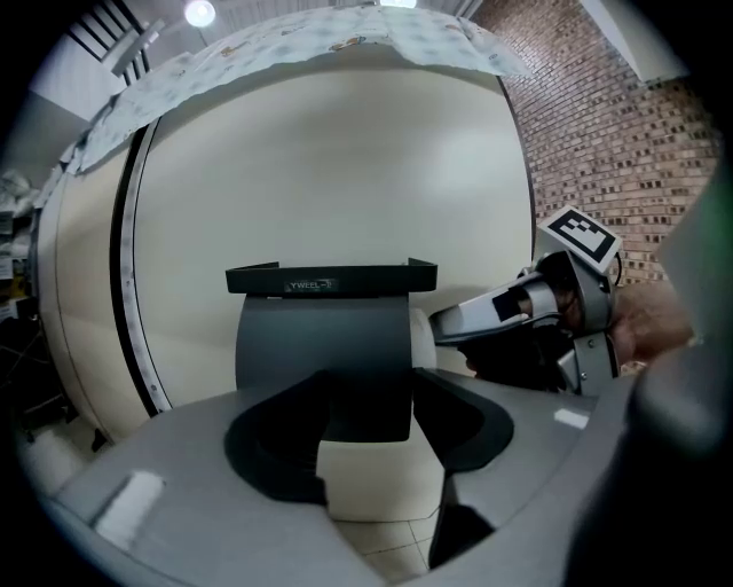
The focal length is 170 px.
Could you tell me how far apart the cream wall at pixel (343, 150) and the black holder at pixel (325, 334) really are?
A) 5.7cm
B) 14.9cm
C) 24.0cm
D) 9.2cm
C
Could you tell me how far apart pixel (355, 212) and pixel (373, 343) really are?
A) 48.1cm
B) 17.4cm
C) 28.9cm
B
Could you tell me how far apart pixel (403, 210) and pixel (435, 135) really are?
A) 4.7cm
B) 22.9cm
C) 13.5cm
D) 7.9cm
C
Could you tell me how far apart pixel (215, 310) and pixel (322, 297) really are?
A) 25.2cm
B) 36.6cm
A
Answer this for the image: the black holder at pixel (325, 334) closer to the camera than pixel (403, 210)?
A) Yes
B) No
A
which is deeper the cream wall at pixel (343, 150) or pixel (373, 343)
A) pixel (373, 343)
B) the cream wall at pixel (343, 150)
B
